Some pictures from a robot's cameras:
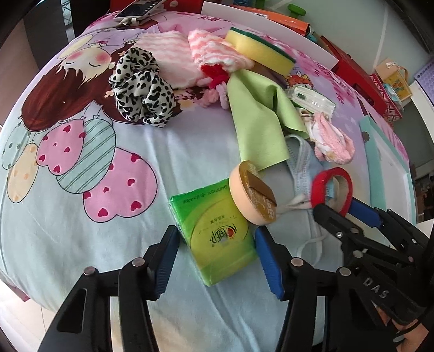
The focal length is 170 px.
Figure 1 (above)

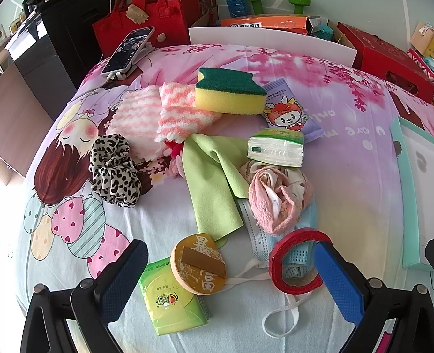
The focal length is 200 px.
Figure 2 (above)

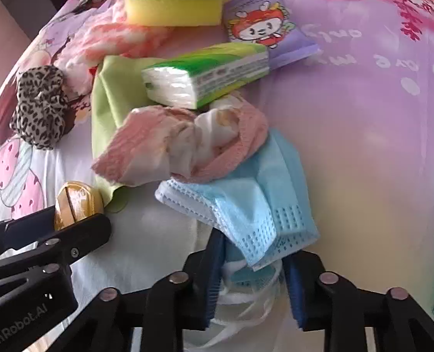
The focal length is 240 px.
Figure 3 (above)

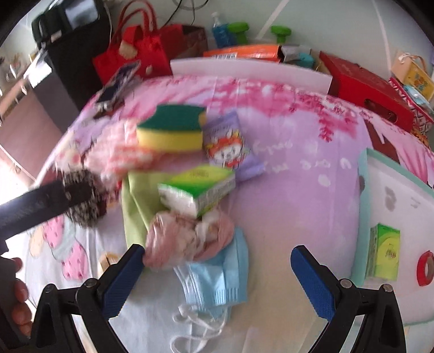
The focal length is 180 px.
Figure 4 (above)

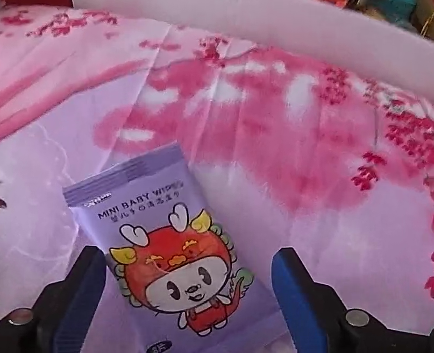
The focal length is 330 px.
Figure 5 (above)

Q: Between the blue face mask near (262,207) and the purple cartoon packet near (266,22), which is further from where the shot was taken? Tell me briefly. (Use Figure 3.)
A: That would be the purple cartoon packet.
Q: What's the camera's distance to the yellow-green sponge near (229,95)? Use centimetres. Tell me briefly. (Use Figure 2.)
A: Roughly 18.6 centimeters.
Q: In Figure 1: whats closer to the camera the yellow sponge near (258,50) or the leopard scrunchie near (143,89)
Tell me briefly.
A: The leopard scrunchie is the nearer one.
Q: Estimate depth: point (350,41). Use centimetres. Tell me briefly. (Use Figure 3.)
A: Somewhere near 15.5 centimeters.
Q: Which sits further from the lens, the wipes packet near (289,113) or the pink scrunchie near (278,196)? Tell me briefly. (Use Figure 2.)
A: the wipes packet
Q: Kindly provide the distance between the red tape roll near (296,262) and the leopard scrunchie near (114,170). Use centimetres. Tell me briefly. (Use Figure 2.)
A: About 17.6 centimeters, straight-line.
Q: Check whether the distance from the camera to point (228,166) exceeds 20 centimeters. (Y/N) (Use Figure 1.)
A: N
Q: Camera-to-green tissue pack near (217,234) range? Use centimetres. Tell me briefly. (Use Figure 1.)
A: The depth is 10.3 centimeters.
